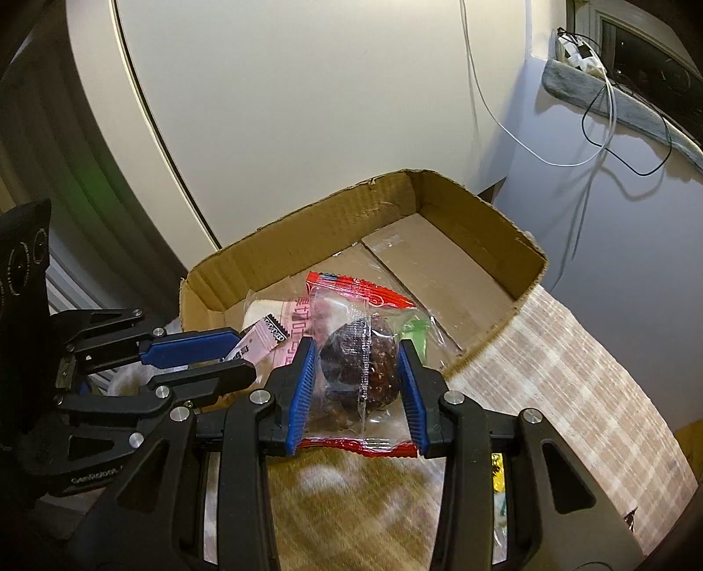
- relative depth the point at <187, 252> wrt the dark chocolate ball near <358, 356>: 130 mm
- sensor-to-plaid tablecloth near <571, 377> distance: 162 mm
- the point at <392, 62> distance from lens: 230 mm
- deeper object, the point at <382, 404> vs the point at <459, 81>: the point at <459, 81>
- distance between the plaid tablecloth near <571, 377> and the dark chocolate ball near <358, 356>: 202 mm
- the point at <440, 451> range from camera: 64 mm
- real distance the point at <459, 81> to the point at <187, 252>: 411 mm
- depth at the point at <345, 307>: 111 mm
